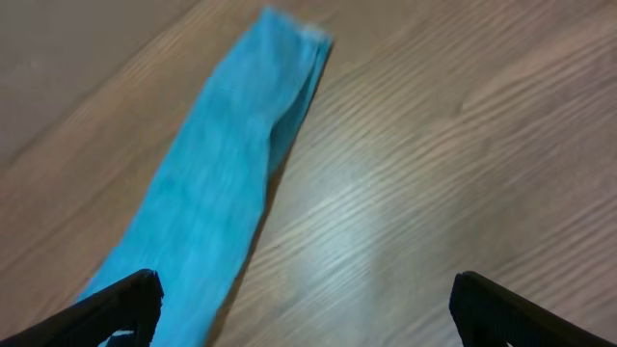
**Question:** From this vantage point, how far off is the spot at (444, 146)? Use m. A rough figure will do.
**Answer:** Maybe 0.36 m.

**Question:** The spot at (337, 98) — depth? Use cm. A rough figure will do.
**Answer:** 40 cm or so.

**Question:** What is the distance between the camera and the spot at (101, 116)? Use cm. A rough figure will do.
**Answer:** Close to 50 cm.

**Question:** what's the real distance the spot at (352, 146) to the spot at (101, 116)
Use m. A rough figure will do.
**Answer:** 0.41 m or so.

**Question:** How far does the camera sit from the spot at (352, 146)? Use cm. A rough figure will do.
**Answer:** About 39 cm from the camera.

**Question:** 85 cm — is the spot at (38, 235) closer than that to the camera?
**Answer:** Yes.

